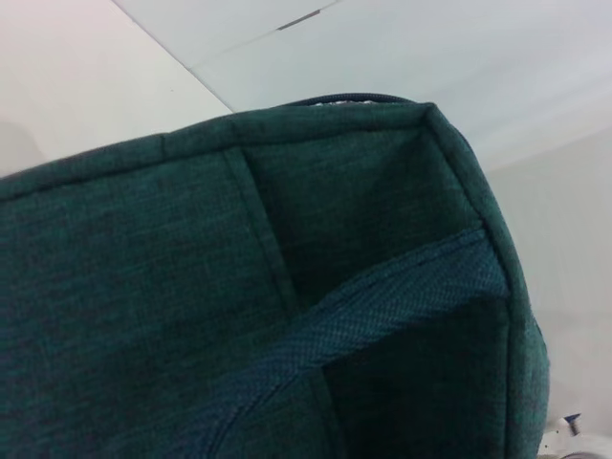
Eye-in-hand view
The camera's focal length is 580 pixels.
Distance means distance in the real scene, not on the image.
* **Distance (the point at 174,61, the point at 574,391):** 1351 millimetres
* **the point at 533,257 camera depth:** 1504 millimetres
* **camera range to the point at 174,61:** 558 millimetres
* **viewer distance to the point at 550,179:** 1501 millimetres
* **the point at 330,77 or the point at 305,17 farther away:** the point at 330,77
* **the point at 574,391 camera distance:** 1481 millimetres
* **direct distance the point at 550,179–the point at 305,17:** 1148 millimetres
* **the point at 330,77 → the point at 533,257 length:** 1023 millimetres
